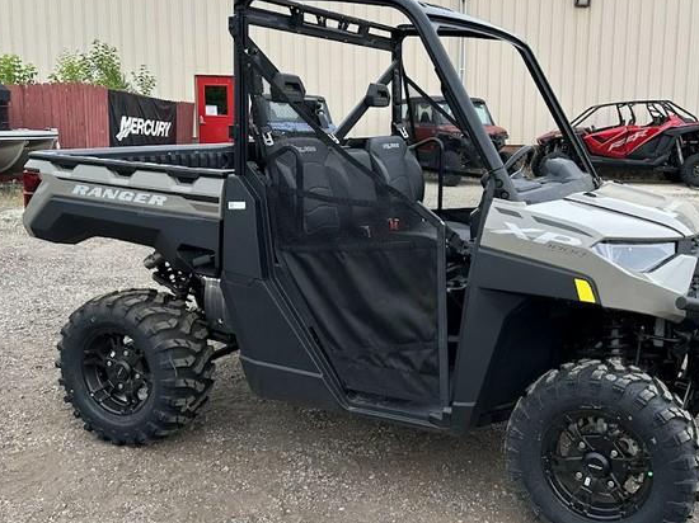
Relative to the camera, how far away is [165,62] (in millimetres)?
19122

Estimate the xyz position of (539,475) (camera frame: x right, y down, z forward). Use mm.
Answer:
(679, 766, 2874)

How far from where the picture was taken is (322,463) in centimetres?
360

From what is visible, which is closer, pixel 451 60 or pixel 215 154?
pixel 451 60

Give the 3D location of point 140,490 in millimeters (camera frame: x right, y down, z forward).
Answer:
(-835, 925, 3397)

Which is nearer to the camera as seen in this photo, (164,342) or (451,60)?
(451,60)

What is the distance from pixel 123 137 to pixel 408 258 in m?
12.7

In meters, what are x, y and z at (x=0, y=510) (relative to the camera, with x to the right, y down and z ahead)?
(-1.32, 0.95, 3.26)

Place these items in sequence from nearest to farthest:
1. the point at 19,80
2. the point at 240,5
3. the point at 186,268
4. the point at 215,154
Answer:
the point at 240,5, the point at 186,268, the point at 215,154, the point at 19,80

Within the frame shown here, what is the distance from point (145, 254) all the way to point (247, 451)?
5183 mm

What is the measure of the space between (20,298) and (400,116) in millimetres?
4018

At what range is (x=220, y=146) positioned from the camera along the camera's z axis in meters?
4.75

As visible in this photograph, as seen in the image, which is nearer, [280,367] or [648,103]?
[280,367]

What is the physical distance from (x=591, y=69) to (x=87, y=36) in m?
11.4

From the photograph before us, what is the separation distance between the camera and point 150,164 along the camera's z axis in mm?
3702

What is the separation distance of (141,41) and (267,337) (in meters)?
17.0

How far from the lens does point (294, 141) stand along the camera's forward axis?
3.31 metres

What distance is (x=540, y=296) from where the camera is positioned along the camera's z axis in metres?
2.83

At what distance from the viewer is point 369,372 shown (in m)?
3.26

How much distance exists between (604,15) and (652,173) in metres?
3.71

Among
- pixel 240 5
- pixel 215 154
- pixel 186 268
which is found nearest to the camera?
pixel 240 5

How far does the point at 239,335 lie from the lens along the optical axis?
11.6 ft

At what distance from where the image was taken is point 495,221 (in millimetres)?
2847
